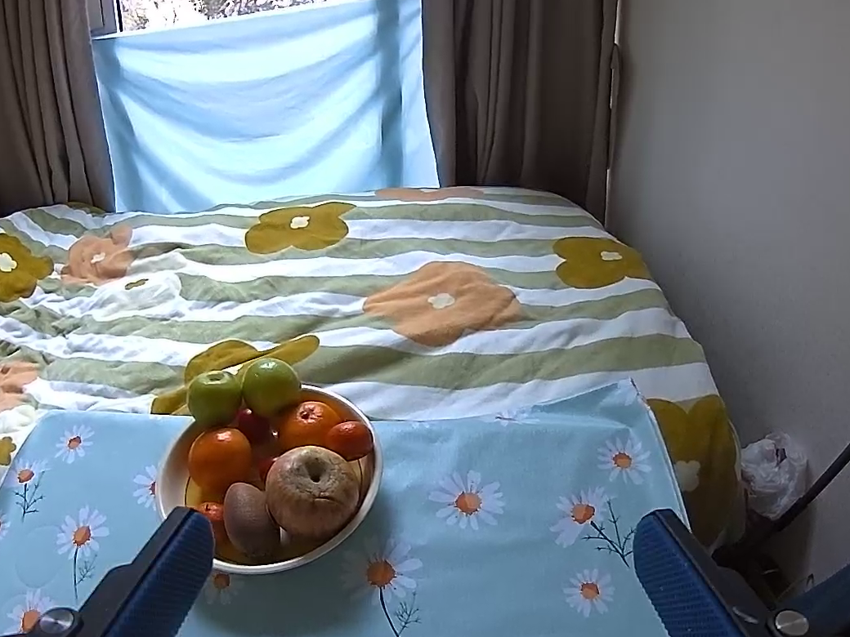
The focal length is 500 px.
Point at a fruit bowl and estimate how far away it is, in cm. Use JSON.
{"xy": [174, 487], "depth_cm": 40.2}
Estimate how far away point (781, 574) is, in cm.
69.7
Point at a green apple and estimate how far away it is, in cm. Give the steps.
Position in the image: (270, 384)
Edge pixels: (244, 399), (293, 370)
Span in pixels = √((293 - 244)² + (399 - 370)²) = 57 px
True span ≈ 5.2 cm
Distance from the camera = focal length · true span / span in pixels = 500 · 5.2 / 57 = 45.6 cm
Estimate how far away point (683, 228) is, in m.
1.045
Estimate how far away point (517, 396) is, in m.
0.762
